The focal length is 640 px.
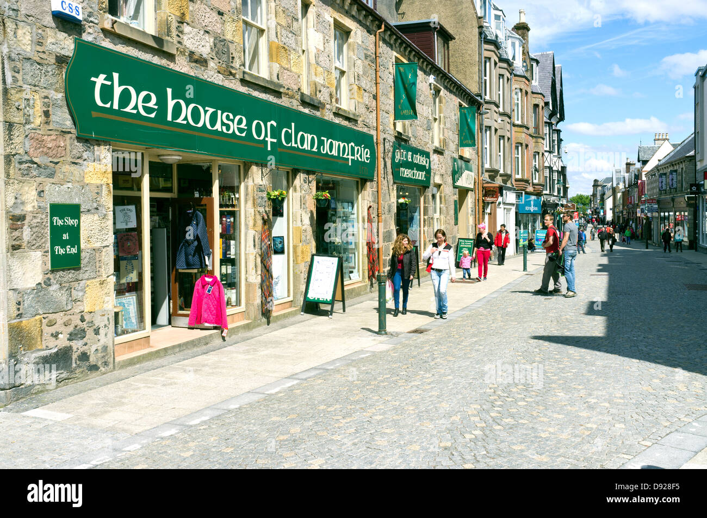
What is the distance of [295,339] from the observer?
10.7 meters

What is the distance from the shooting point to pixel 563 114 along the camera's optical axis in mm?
69500

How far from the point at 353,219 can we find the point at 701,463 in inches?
477

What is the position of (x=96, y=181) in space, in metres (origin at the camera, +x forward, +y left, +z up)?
(7.95, 3.17, 0.95)

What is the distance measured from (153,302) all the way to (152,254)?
79 cm

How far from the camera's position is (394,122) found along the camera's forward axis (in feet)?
59.8

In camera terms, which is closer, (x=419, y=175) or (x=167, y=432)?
(x=167, y=432)

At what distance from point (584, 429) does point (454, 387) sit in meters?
1.85

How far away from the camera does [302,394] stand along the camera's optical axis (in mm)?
7211

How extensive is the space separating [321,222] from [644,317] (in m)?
7.10

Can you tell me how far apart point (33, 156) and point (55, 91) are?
819mm

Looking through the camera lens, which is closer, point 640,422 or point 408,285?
point 640,422

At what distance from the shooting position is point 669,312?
13.0m

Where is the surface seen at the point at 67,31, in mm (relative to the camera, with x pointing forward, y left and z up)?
(7422, 3297, 2624)

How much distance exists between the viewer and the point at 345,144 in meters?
15.0

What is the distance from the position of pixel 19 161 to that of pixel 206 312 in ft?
13.3

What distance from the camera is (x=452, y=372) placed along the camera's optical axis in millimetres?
8133

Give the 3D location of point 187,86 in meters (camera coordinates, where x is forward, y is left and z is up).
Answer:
(9.42, 2.42, 2.52)

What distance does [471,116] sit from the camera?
25.9m

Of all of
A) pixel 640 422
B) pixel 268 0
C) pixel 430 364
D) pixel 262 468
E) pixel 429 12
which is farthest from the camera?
pixel 429 12

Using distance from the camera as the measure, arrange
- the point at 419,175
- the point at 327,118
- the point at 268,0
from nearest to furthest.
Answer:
the point at 268,0 → the point at 327,118 → the point at 419,175

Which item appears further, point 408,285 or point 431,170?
point 431,170

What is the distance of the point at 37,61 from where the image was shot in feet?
23.3
